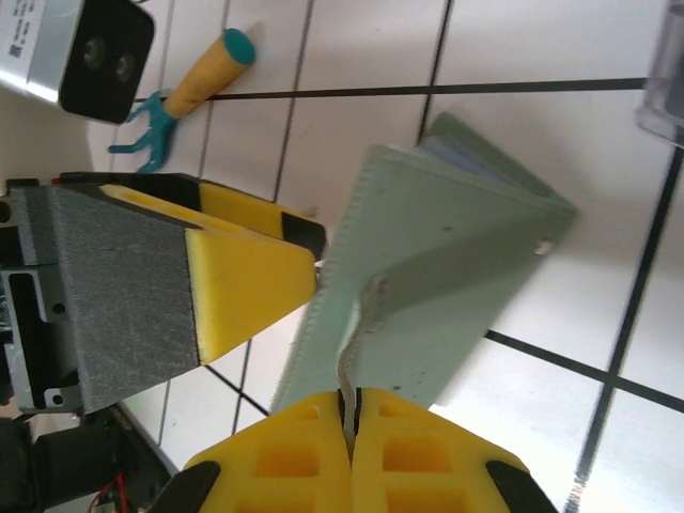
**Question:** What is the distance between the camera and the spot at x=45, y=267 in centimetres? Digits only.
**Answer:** 11.3

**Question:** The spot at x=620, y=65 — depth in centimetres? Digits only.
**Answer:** 14.5

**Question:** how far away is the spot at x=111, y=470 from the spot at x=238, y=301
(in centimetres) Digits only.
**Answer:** 38.0

